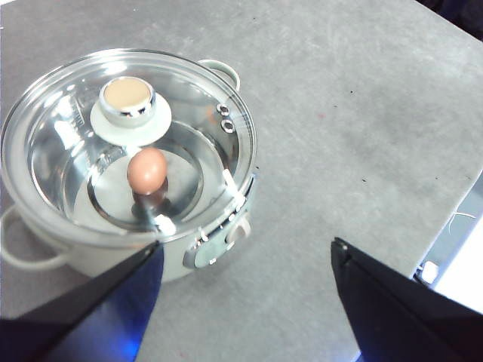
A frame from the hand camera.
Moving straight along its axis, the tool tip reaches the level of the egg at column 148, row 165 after 23.9 centimetres.
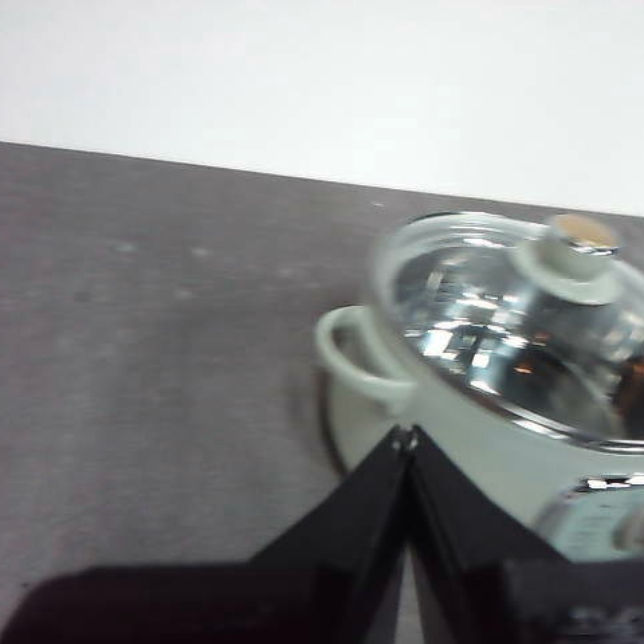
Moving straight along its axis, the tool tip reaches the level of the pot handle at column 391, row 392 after 17.0 centimetres.
